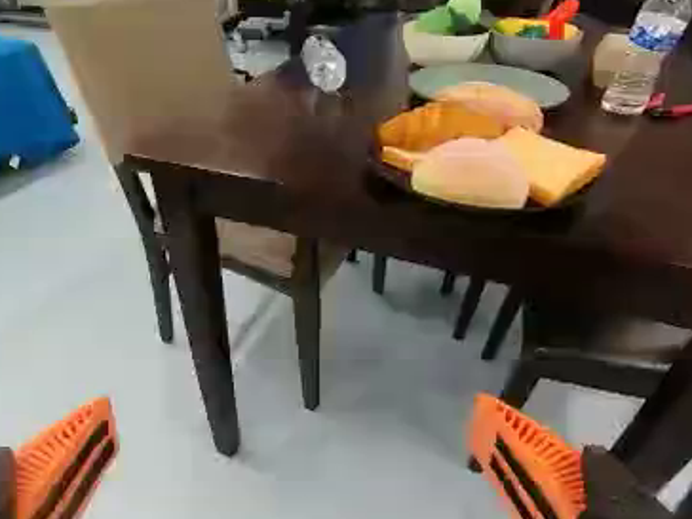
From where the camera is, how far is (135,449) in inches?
36.91

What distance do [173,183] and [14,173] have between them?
78.33 inches

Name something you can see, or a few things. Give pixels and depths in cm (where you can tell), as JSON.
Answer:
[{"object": "grey-green plate", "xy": [537, 88]}, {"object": "bottle", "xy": [651, 38], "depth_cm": 71.3}, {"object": "beige chair", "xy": [145, 59], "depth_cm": 84.6}, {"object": "dark plate", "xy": [533, 210], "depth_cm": 47.6}, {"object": "orange croissant", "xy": [426, 128], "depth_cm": 54.2}]

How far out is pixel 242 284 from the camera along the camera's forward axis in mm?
1446

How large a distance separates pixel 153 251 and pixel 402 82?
0.63 metres

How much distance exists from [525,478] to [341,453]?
2.997 ft

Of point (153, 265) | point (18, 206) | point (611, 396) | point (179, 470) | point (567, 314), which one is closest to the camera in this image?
point (567, 314)

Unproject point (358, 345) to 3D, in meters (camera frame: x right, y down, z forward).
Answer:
(0.031, 0.238, 1.253)

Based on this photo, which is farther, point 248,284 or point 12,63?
point 12,63

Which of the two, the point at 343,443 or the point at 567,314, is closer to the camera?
the point at 567,314

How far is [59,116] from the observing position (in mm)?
2033

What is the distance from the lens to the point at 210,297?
2.194ft

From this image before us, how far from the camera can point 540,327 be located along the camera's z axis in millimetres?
787

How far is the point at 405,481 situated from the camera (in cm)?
93.2

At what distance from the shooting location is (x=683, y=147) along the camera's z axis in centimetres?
66.0

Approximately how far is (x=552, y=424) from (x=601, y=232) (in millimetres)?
772

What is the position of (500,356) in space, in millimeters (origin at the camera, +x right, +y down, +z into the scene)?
(415, 265, 1260)

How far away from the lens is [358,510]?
0.87 meters
